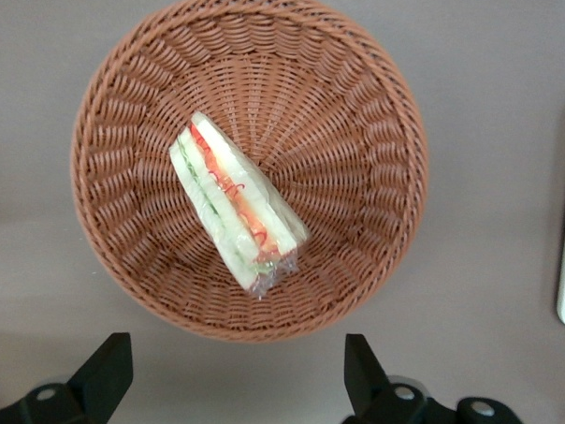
Query: State whether the fingertips appear to the right or left of the basket at pixel [116, 162] in the image.
Result: right
Query: From the camera's view, does the sandwich sit to the right or to the left of the basket at pixel [116, 162]?
Result: right
